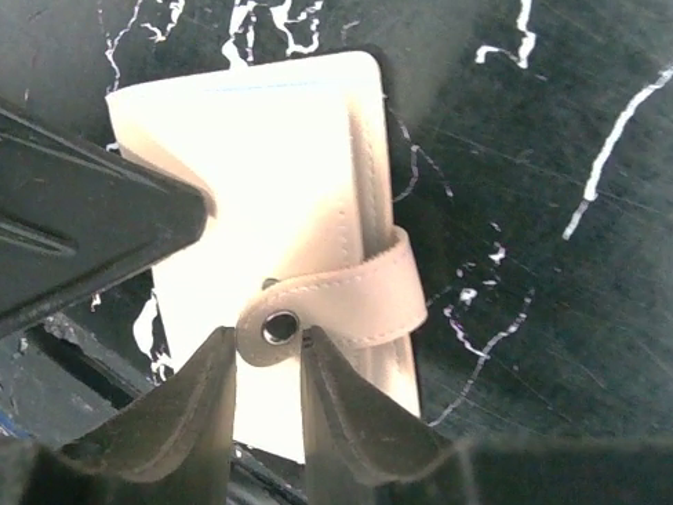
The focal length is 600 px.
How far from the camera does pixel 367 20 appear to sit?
13.7 centimetres

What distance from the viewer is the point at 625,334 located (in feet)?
0.47

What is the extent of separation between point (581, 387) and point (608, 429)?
13 mm

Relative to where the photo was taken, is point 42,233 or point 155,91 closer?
point 42,233

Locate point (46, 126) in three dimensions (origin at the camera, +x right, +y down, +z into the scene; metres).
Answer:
(-0.063, -0.027, 0.123)

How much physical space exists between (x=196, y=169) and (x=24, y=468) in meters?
0.12

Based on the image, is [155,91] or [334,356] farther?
[155,91]

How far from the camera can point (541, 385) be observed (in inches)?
6.17

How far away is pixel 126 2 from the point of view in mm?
159

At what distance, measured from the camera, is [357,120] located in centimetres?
13.9

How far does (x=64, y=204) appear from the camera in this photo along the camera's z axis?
127mm

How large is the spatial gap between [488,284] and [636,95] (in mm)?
52

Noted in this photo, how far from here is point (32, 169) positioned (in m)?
0.12

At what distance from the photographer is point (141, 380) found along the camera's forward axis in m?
0.24

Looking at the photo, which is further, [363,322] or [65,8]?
[65,8]

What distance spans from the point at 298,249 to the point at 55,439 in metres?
0.19

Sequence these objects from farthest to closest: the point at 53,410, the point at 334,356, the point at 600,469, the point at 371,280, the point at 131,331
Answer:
the point at 53,410 → the point at 131,331 → the point at 371,280 → the point at 334,356 → the point at 600,469

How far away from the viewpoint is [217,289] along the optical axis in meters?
0.17

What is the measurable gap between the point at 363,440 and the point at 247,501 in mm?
175

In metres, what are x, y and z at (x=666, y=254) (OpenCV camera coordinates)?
(0.069, 0.000, 0.133)

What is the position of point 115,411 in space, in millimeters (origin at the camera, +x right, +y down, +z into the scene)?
(-94, 67, 244)

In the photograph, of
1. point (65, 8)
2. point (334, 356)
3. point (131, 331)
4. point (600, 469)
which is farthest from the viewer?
point (131, 331)

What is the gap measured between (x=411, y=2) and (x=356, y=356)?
8.3 cm
